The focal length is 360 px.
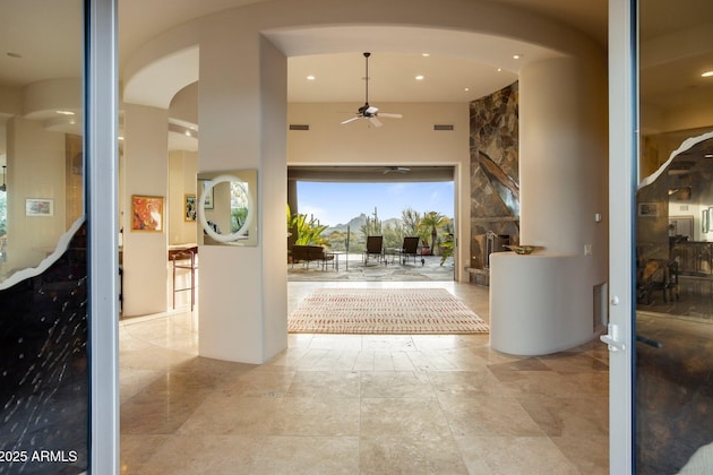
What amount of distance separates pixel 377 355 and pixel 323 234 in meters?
9.72

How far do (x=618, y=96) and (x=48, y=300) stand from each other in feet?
7.54

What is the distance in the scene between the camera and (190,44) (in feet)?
13.0

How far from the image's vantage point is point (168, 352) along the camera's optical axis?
402 centimetres

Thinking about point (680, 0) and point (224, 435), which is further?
point (224, 435)

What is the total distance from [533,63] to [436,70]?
8.86 feet

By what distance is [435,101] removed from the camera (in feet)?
28.3

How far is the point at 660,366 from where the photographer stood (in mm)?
1391

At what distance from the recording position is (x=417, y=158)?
876 cm

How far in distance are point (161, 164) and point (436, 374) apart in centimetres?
505

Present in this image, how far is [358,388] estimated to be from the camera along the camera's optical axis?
3.10m

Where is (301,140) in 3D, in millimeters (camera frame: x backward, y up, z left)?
(-8845, 2354, 1335)

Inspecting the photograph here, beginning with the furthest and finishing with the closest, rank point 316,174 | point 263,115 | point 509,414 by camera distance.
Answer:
point 316,174 → point 263,115 → point 509,414

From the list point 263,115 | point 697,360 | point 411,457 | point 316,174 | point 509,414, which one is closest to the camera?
point 697,360

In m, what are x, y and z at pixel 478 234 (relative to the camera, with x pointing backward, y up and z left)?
(-8.62, 0.07, -2.89)

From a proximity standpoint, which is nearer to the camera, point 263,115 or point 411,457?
point 411,457

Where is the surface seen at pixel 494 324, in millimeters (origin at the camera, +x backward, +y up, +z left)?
(-4070, -972, -1543)

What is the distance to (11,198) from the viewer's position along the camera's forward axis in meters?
1.20

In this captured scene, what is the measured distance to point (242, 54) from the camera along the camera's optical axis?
3.70m

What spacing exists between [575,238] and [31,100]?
15.5ft

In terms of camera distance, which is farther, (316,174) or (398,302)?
(316,174)

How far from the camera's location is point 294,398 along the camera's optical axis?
9.54 feet

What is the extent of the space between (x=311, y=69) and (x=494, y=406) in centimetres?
621
